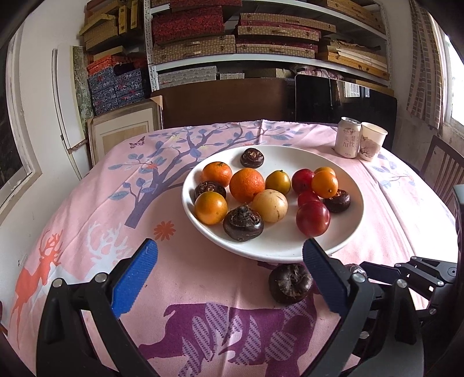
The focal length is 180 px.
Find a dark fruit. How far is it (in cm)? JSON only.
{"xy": [244, 224], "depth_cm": 18.1}
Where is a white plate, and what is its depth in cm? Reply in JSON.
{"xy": [281, 241], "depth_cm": 18.9}
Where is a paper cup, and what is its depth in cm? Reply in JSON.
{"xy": [373, 135], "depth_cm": 29.8}
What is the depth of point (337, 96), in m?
0.90
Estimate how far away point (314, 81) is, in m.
0.86
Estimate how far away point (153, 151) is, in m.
0.44
